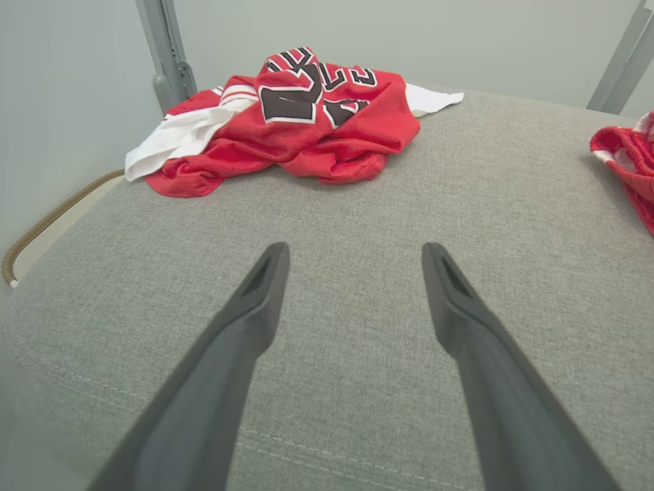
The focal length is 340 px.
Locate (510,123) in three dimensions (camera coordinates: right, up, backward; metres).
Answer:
(0.199, 0.133, -0.346)

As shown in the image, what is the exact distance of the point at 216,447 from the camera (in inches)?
2.49

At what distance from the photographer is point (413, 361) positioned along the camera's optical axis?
18.4cm

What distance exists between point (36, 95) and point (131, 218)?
1.380 feet

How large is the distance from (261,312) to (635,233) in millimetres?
290

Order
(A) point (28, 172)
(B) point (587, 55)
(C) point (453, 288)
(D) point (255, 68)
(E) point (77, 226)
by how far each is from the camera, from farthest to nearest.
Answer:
(D) point (255, 68)
(B) point (587, 55)
(A) point (28, 172)
(E) point (77, 226)
(C) point (453, 288)

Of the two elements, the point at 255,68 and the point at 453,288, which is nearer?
the point at 453,288

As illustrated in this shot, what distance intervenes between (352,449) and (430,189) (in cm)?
19.0

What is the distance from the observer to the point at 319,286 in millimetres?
211

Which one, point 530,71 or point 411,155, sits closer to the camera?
point 411,155

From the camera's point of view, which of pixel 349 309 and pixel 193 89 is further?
pixel 193 89

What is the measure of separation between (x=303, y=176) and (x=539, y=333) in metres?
0.193

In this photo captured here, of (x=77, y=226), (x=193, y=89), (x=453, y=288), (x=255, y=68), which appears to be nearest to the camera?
(x=453, y=288)

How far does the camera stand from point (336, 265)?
0.220 meters

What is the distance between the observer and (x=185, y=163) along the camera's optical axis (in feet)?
0.877

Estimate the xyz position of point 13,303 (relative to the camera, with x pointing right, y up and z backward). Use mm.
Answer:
(-216, -40, -231)

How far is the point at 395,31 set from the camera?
67.6cm

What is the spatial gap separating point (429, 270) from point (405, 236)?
13.8 cm

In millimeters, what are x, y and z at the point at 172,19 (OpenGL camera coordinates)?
(-367, 536, -774)

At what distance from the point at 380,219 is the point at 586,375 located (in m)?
0.155

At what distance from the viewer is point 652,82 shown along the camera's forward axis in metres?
0.598

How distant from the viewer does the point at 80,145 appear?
58.1 cm

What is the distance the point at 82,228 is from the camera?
0.263m
